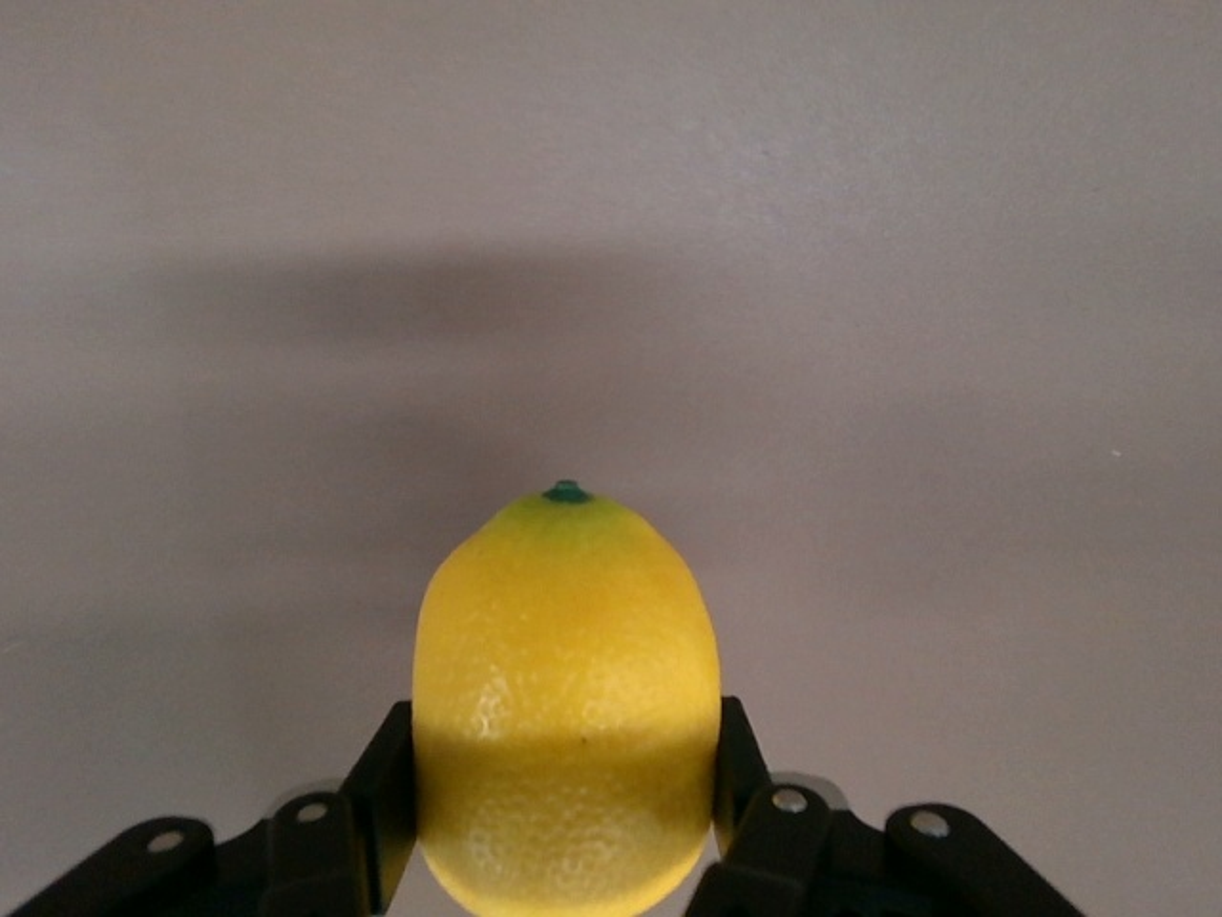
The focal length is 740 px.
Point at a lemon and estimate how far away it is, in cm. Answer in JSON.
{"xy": [566, 679], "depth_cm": 12.6}
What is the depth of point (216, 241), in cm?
25.1
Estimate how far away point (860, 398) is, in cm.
26.9
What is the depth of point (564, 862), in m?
0.124
